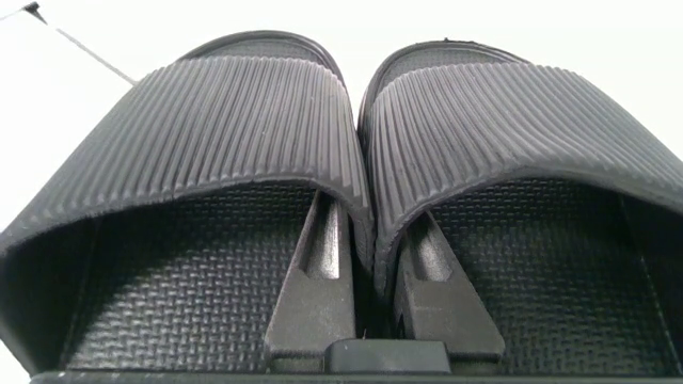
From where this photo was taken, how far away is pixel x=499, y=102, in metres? Estimated at 0.081 m.
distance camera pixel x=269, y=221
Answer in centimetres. Depth: 10.6 cm.
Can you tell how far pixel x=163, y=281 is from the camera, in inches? Somewhere near 3.8 in.
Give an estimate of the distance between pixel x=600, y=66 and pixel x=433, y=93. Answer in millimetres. They're about 439 mm apart.
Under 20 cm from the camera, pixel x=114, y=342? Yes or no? Yes
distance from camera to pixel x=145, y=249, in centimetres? That's 9.9 cm.
